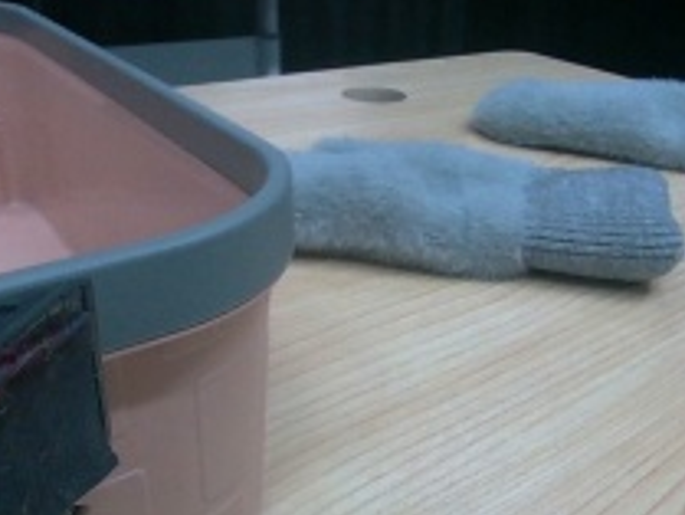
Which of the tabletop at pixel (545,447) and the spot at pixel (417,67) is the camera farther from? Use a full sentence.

In terms of distance to the camera, between the tabletop at pixel (545,447) and the spot at pixel (417,67) the larger belongs to the spot at pixel (417,67).

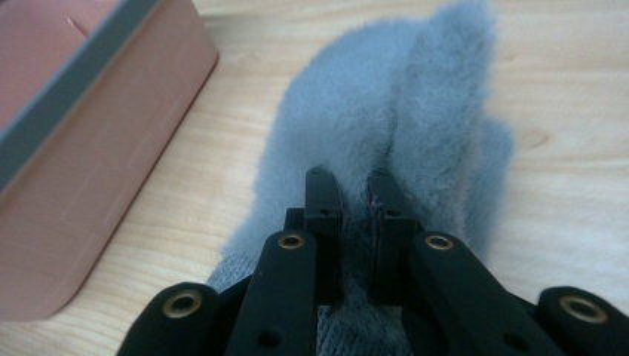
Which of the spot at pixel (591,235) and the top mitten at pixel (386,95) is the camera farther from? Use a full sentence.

In terms of distance to the camera, between the spot at pixel (591,235) and the top mitten at pixel (386,95) the larger belongs to the spot at pixel (591,235).

